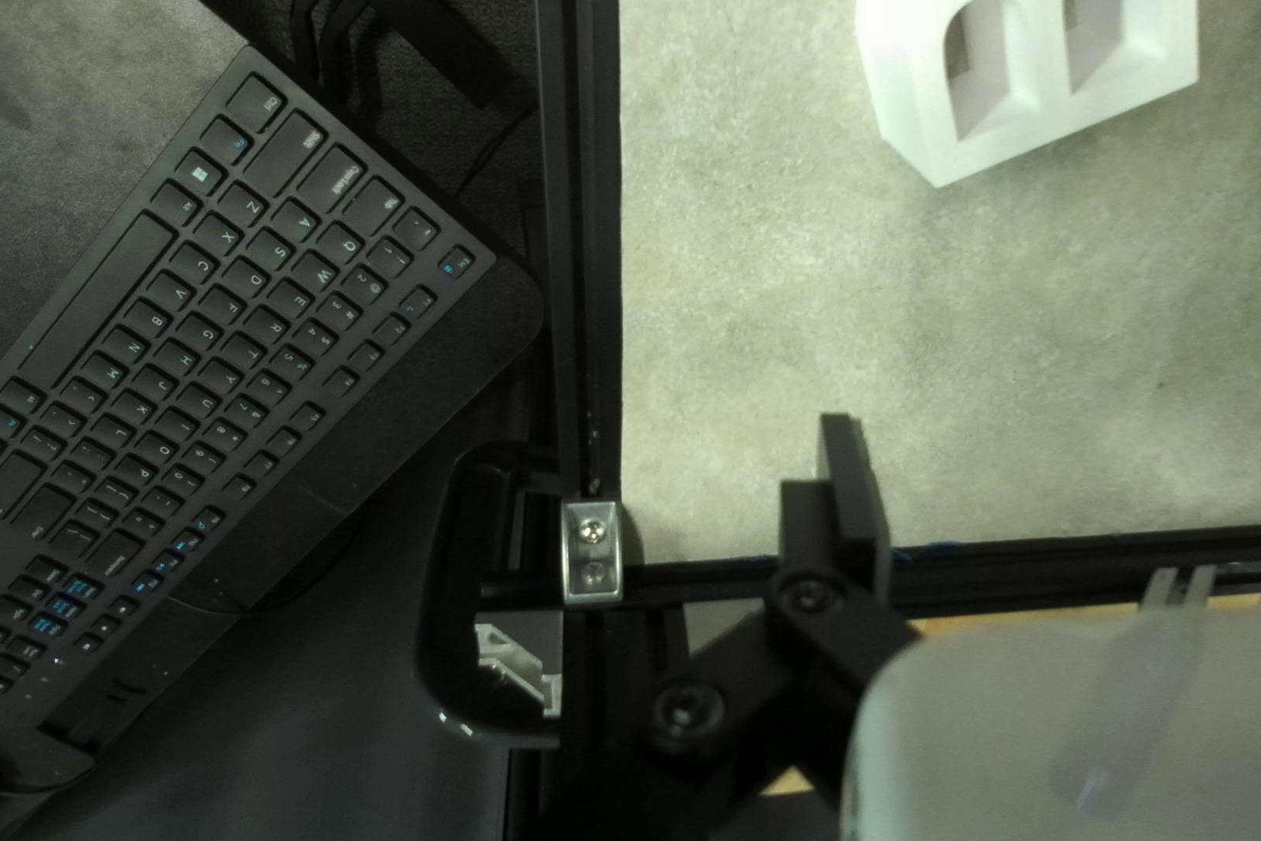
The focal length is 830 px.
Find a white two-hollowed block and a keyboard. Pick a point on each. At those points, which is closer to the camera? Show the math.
White two-hollowed block: at (996, 74), depth ~ 19.7 cm
Keyboard: at (280, 264), depth ~ 37.7 cm
Depths: 19.7 < 37.7
Answer: white two-hollowed block
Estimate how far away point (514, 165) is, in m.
1.074
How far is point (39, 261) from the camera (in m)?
0.376
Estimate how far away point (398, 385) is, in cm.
42.4
